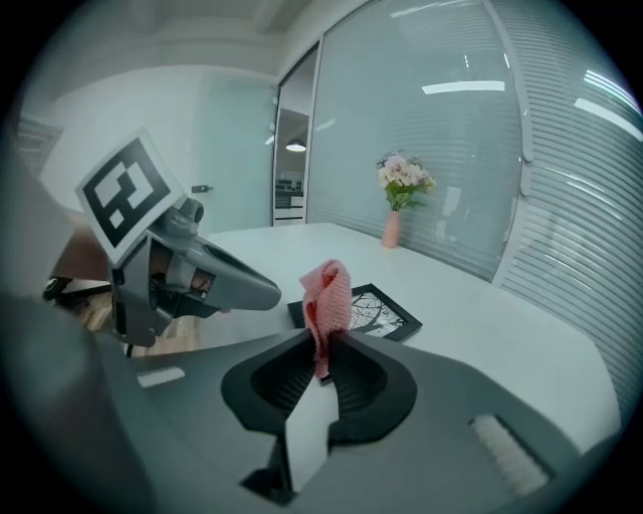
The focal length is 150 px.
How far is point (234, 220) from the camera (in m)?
1.559
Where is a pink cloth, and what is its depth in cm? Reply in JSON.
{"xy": [330, 301], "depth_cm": 10.3}
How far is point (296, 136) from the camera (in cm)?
186.8
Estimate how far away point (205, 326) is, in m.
0.154
